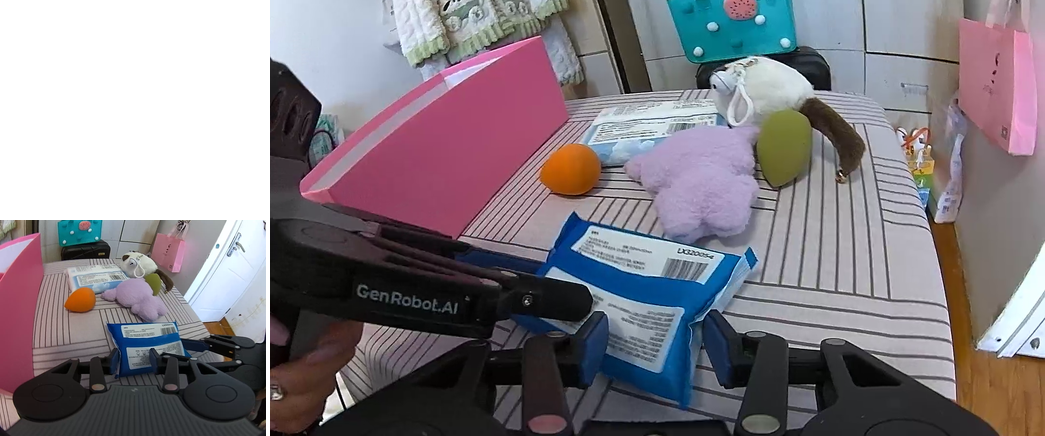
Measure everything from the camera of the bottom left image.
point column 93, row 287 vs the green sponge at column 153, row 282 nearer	point column 93, row 287
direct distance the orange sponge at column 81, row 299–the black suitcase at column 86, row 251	28 inches
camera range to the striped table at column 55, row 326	7 inches
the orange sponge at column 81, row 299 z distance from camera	7 inches
